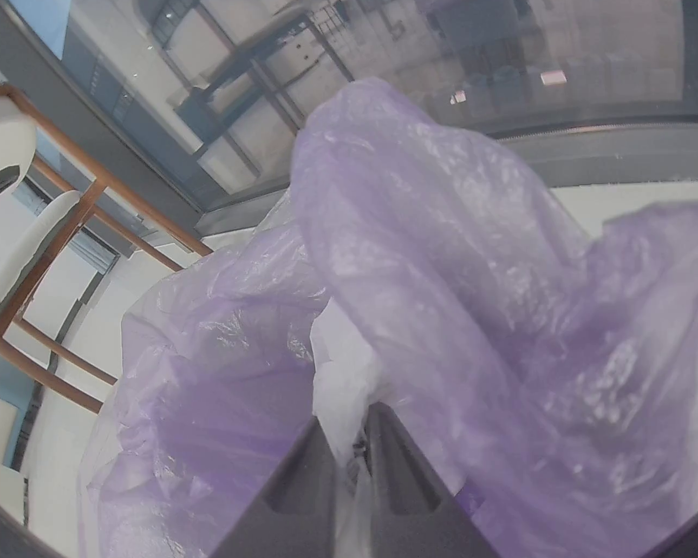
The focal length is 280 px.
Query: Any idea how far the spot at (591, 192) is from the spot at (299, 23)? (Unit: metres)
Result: 0.549
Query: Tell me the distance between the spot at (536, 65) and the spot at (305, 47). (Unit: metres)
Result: 0.396
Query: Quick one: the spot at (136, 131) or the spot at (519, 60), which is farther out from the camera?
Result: spot at (136, 131)
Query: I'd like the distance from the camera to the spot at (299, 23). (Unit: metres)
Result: 0.372
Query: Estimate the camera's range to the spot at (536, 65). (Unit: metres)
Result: 0.290
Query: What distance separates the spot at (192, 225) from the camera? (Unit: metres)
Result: 0.972
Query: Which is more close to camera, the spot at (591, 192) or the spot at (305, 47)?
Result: spot at (591, 192)
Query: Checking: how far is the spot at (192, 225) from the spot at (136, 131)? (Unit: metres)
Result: 0.405
